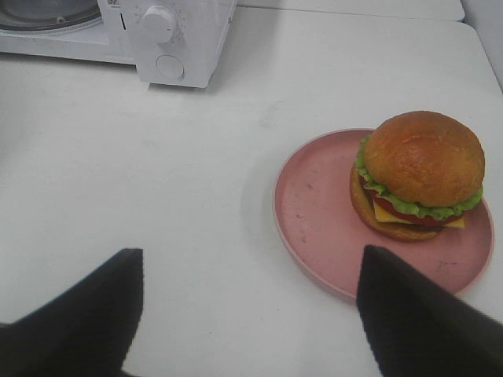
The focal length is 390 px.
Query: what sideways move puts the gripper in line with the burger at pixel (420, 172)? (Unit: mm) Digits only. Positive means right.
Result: 150
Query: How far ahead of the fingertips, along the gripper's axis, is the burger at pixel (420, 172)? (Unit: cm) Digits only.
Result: 21
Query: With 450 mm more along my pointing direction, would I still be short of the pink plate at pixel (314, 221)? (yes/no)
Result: No
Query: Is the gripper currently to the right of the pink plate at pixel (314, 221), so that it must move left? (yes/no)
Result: No
